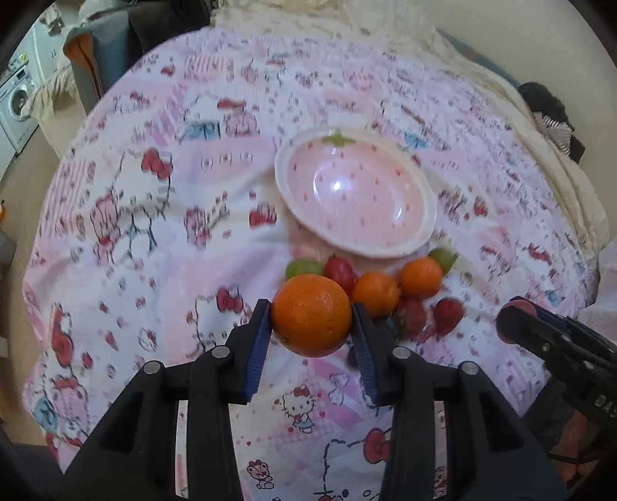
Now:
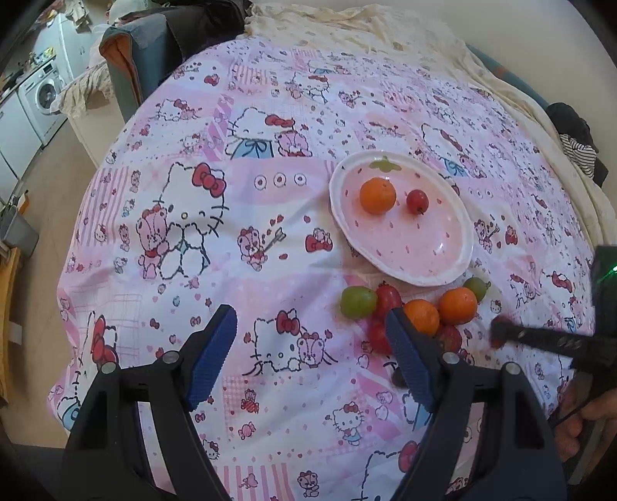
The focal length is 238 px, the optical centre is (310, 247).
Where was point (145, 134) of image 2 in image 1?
[102, 127]
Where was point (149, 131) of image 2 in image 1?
[105, 124]
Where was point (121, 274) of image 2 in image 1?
[77, 263]
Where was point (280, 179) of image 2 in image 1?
[226, 158]
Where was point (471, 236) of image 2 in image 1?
[434, 207]
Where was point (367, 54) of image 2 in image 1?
[331, 39]
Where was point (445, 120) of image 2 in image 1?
[408, 97]
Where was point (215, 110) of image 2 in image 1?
[168, 98]
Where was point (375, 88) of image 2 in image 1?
[333, 69]
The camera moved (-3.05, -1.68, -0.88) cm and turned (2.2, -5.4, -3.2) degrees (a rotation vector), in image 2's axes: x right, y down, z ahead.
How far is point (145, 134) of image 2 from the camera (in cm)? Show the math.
Same point in image 1: (102, 127)
Lens distortion: too large to triangulate
Estimated depth ≈ 23.1 cm
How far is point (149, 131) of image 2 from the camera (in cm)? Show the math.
Same point in image 1: (105, 124)
Lens distortion: too large to triangulate
Estimated depth ≈ 23.4 cm
